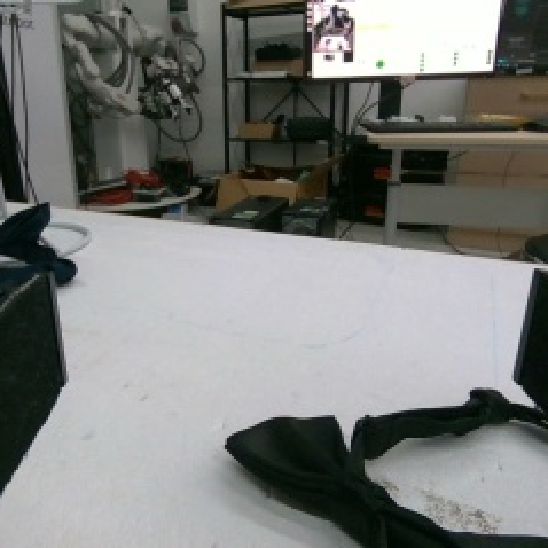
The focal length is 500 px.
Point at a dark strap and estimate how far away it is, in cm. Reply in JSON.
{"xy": [292, 450], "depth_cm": 17.9}
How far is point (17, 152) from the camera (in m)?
1.370
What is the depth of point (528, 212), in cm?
173.9
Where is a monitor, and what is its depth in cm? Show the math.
Position in the image: (379, 37)
Opposite edges: (308, 38), (496, 38)
Span in pixels = 496 - 308 = 188 px
Physical span ≈ 58.4 cm
Distance from the camera = focal length × physical span / span in pixels = 500 × 58.4 / 188 = 155.3 cm
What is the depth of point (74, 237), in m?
0.483
